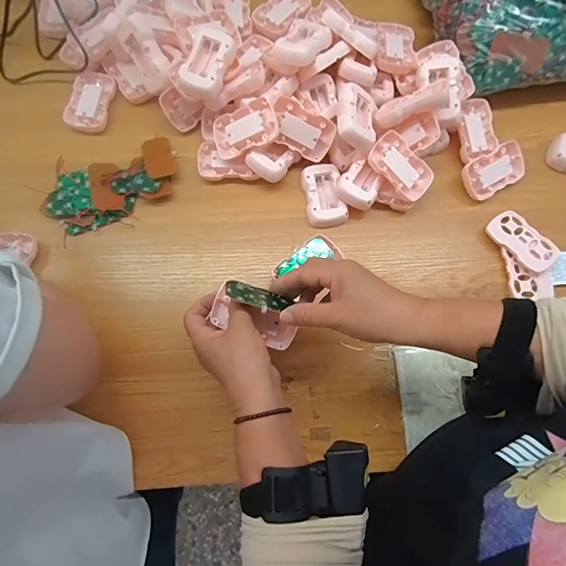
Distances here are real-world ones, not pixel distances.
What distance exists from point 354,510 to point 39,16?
2.555ft

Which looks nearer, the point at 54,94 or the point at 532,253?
the point at 532,253

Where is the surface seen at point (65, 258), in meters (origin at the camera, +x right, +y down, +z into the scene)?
(-0.291, -0.033, 0.470)

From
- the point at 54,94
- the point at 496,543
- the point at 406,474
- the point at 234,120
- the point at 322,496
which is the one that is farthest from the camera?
the point at 54,94

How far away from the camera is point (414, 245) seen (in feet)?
1.62

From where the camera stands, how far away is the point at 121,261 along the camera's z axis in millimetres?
470

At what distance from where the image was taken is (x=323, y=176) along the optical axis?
0.50 m

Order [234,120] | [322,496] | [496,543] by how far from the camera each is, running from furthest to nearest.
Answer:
[234,120]
[322,496]
[496,543]

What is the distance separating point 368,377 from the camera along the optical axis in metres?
0.44

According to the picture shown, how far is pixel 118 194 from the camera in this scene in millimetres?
483

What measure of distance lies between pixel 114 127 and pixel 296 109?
273 mm

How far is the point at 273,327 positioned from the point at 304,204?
8.31 inches

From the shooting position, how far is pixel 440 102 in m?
0.45

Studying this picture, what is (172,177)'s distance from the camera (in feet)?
1.62

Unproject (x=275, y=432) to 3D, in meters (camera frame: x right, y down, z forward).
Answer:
(-0.006, 0.126, 0.298)

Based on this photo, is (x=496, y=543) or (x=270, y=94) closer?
(x=496, y=543)

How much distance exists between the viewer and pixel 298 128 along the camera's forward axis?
0.48m

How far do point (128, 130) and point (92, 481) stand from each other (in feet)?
1.51

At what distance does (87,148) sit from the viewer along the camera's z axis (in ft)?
1.68

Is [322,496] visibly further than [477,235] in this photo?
No

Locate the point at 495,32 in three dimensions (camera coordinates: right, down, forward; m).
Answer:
(0.296, -0.349, 0.491)

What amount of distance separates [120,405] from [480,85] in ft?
2.19

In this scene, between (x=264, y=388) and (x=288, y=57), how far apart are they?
41.7cm
